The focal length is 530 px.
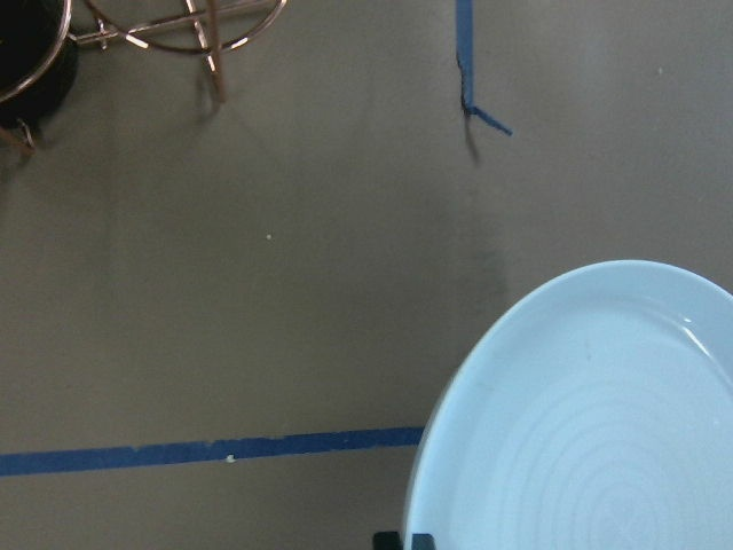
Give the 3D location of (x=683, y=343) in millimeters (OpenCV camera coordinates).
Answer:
(124, 25, 208)

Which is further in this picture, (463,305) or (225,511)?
(463,305)

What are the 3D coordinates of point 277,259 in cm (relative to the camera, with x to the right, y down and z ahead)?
(-4.5, -0.9, 26.9)

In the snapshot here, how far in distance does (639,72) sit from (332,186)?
0.208 m

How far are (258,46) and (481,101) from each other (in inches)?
4.90

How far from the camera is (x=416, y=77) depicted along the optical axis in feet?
0.952

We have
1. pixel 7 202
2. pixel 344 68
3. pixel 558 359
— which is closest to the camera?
pixel 558 359

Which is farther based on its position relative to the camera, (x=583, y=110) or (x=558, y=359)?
(x=583, y=110)

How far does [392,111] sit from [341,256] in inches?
3.26

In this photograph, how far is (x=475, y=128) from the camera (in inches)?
11.74

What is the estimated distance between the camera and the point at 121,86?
0.252 meters

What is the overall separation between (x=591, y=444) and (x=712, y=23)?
30.5cm

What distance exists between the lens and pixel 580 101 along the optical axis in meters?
0.316

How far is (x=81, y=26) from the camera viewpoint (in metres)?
0.248

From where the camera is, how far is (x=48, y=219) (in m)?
0.243

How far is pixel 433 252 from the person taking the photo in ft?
0.950

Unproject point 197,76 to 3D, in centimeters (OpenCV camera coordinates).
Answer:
(-8.3, -9.9, 26.1)

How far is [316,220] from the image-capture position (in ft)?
0.899

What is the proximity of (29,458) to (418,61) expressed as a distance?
0.274 metres

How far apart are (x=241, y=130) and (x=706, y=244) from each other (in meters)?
0.291

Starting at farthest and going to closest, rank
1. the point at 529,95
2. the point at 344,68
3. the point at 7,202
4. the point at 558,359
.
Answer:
the point at 529,95, the point at 344,68, the point at 7,202, the point at 558,359

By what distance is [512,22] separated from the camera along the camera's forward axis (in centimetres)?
30.6

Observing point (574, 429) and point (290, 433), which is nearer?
point (574, 429)
